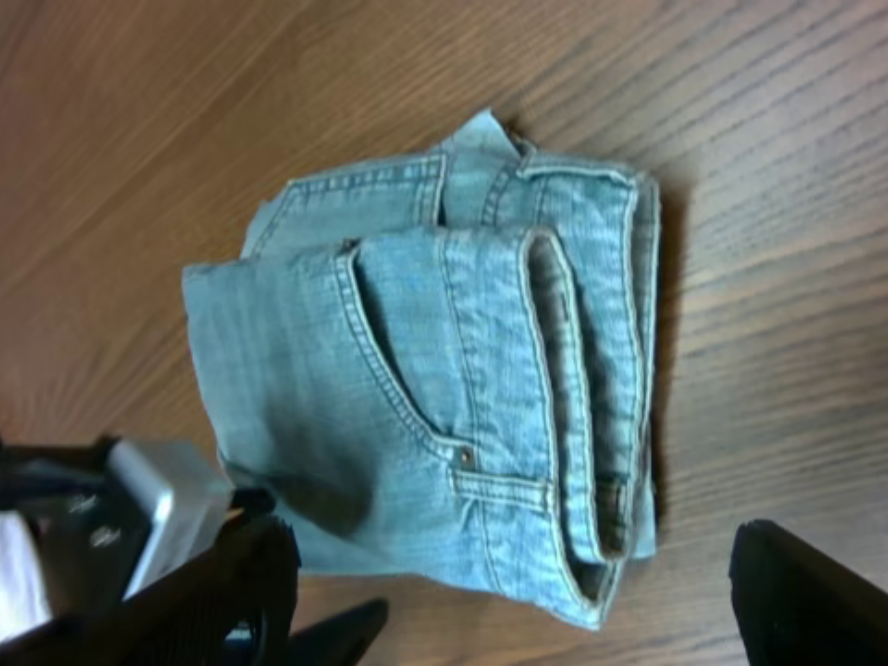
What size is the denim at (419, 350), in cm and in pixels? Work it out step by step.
True span ≈ 19.5 cm
Endpoints: (417, 572), (422, 154)
Apparent span = √((422 − 417)² + (572 − 154)²) = 418 px
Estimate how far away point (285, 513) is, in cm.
32.3
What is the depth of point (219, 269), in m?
0.32
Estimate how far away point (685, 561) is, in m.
0.29
